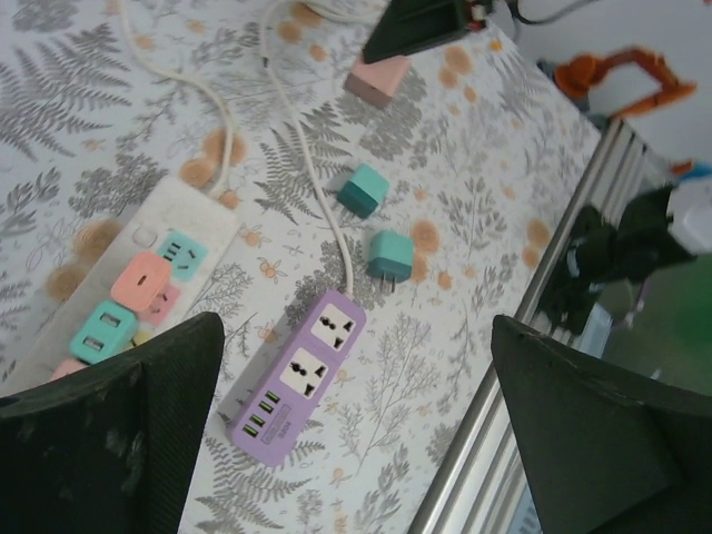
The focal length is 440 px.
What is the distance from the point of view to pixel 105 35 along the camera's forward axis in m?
0.417

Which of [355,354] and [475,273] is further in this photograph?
[475,273]

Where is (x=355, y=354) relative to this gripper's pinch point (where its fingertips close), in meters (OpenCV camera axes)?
(0.002, 0.067, 0.285)

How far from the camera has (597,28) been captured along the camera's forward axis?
2.130 ft

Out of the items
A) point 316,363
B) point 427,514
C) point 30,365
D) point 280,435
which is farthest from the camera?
point 427,514

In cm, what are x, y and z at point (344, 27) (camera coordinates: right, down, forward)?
(-0.9, -30.0, 53.9)

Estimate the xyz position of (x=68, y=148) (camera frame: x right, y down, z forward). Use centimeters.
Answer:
(-24.8, -10.5, 37.8)

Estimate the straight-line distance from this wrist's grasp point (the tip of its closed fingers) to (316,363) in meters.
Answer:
0.247

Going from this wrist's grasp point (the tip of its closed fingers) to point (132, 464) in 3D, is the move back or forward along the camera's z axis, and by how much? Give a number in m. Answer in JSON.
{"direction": "back", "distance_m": 0.058}

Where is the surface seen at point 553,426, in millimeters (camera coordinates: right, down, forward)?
(47, 37, 100)

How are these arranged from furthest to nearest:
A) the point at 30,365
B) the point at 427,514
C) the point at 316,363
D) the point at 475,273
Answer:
the point at 475,273
the point at 427,514
the point at 316,363
the point at 30,365

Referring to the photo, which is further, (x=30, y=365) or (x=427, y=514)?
(x=427, y=514)

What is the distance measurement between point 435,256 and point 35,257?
0.385m

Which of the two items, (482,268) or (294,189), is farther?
(482,268)

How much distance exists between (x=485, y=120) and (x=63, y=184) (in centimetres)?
50.3

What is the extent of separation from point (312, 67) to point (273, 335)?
31.2cm

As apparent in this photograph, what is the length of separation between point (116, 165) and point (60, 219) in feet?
0.221

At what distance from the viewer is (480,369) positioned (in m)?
0.488

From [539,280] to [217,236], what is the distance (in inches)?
15.75

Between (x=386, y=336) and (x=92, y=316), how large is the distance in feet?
0.882

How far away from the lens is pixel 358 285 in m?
0.456

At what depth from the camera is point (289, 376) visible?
1.225ft

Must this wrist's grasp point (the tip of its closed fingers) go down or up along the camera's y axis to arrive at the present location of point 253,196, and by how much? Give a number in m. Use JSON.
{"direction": "up", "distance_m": 0.090}

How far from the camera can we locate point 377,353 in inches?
17.49

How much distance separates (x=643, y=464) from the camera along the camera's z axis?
68mm

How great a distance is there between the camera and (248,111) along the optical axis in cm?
45.6

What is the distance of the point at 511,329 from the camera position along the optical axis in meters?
0.128
